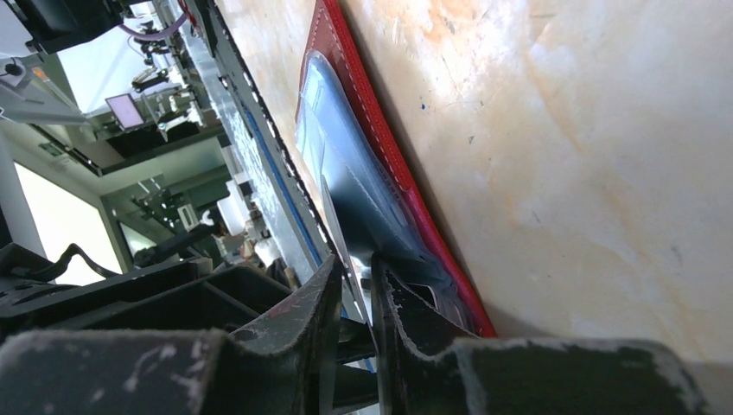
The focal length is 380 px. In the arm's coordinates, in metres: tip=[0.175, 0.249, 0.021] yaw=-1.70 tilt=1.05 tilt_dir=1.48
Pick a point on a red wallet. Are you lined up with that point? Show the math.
Red wallet: at (329, 39)
Going straight down, the gripper lands at: (356, 261)
Error right in the image ≈ -0.027 m
Error up in the image ≈ 0.077 m
Image right, in the arm's axes = (cos(yaw), sin(yaw)) = (cos(-1.70), sin(-1.70)) = (-0.129, -0.992)
Image up, in the arm's axes = (-sin(yaw), cos(yaw)) = (0.992, -0.129)
Move = error right × image right + error up × image up = -0.027 × (-0.129, -0.992) + 0.077 × (0.992, -0.129) = (0.080, 0.017) m
Target = tip + move = (0.175, 0.249) + (0.080, 0.017) = (0.255, 0.266) m
Length of the move = √(0.080² + 0.017²) = 0.082 m
Lined up (within 0.02 m)? 0.082 ≥ 0.02, so no
